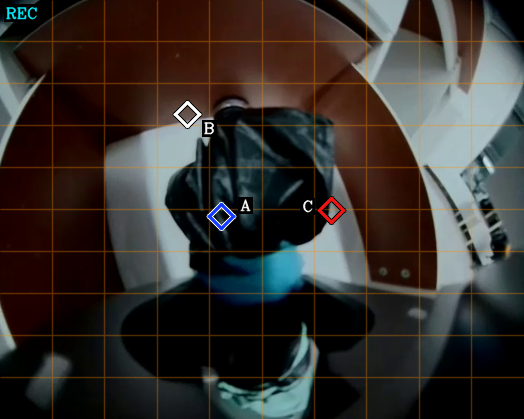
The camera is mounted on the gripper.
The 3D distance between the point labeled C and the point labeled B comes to 0.192 m.
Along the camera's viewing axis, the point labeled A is 0.063 m out.
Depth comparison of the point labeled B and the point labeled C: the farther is the point labeled C.
